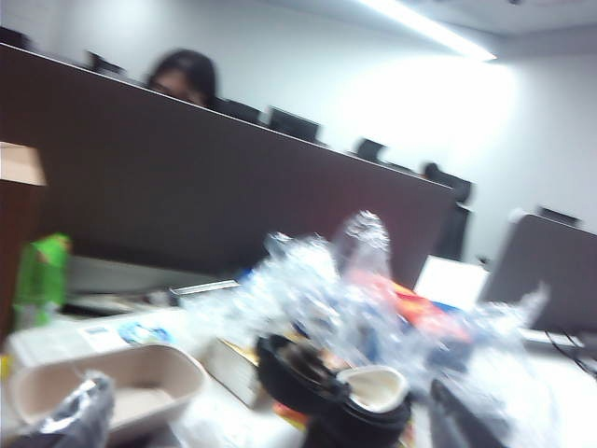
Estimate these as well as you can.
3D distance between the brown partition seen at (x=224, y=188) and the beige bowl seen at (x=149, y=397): 38.6 cm
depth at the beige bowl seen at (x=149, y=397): 50.5 cm
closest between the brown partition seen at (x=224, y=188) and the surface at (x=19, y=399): the surface at (x=19, y=399)
